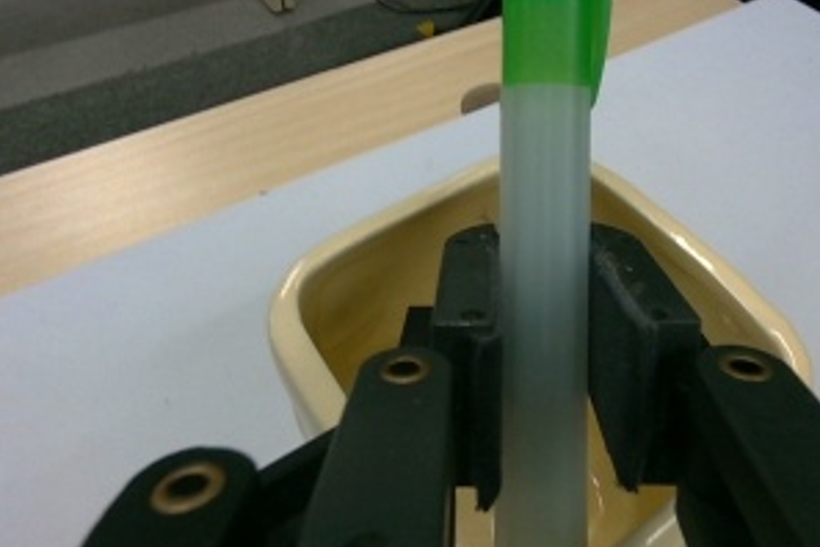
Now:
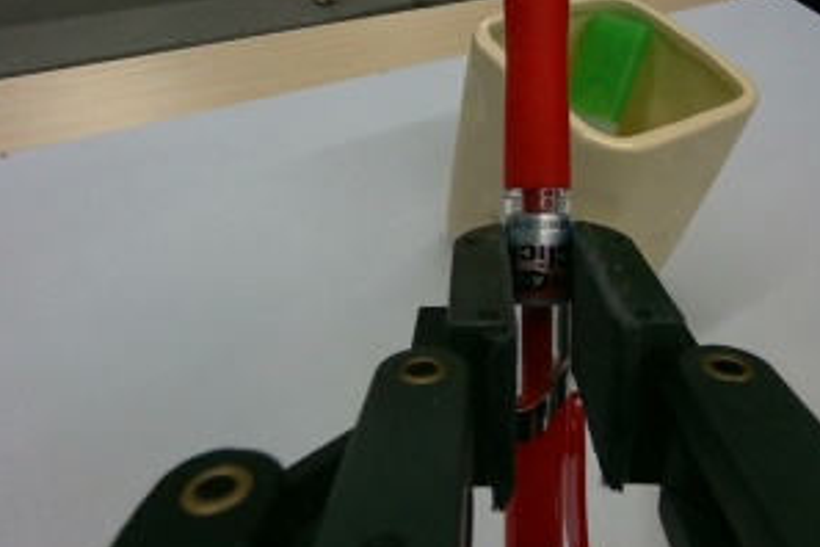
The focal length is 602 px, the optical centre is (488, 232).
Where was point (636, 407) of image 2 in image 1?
on the gripper
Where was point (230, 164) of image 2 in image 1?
[24, 392]
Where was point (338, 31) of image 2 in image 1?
[220, 120]
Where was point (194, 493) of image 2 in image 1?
on the gripper
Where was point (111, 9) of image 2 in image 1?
[51, 42]
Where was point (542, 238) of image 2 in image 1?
moved
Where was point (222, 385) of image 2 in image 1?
out of view
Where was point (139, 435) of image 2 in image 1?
out of view
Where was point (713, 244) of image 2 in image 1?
hidden
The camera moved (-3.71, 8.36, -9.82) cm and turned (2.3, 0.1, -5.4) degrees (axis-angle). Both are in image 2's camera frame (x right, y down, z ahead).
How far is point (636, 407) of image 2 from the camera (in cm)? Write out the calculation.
In image 1: it moves with the camera, so can't triangulate
Estimated depth ≈ 7.1 cm
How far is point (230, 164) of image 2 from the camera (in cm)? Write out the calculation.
In image 1: (24, 392)
Lens distortion: small
Corrected for the turn = (24, 392) rotated by (-2.3, -0.1, 5.4) degrees = (3, 373)
Shift in x = 3 − 230 = -227 px
Pixels from centre = 3 − 488 = -485 px
Depth = (focal length × move right − pixels from centre × move ahead) / shift = (602 × (-3.71) − (-485) × (-9.82)) / (-227) = (-2233.42 − 4762.7) / (-227) = -6996.12 / (-227) = 30.8 cm
